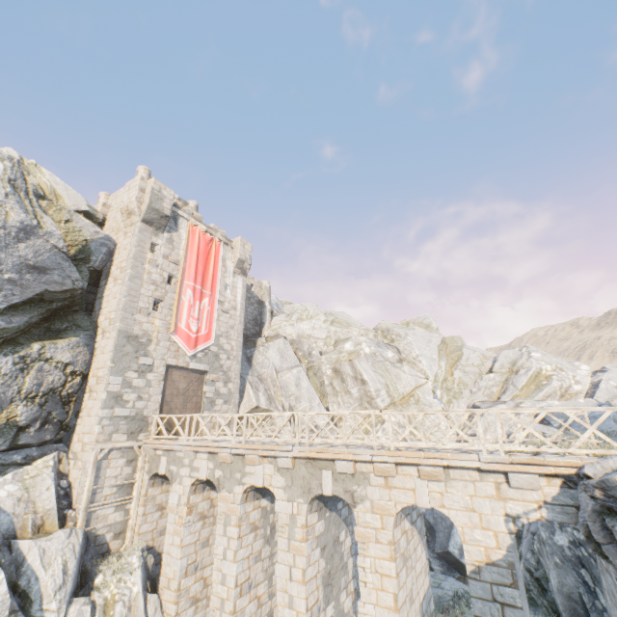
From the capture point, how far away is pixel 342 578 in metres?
11.9

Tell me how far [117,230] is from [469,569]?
22.6 metres

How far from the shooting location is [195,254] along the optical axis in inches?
806

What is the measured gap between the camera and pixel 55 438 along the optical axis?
551 inches

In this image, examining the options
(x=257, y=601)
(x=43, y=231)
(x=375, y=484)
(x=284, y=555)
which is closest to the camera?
(x=375, y=484)

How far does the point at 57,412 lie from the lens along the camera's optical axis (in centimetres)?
1411

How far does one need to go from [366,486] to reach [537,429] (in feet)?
44.5

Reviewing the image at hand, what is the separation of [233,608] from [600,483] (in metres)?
12.1

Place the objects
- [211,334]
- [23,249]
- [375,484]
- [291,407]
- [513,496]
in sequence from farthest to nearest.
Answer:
[291,407] > [211,334] > [23,249] > [375,484] > [513,496]

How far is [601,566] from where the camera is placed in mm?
7992

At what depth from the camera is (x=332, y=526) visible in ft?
38.9

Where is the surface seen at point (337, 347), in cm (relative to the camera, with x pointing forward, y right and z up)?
(3112, 297, -394)

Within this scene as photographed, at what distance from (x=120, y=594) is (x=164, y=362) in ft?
32.1

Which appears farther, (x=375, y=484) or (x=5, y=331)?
(x=5, y=331)

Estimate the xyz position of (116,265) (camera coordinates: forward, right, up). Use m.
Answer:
(17.72, -11.05, 2.46)

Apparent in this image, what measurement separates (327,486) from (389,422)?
312 centimetres

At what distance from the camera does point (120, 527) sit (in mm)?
14125

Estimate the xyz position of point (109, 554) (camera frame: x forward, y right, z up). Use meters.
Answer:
(13.41, -8.65, -10.70)

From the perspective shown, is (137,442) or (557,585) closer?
(557,585)

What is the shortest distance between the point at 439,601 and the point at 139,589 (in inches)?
524

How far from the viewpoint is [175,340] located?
18.2m

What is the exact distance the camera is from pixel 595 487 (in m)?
6.11

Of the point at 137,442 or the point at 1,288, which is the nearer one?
the point at 1,288
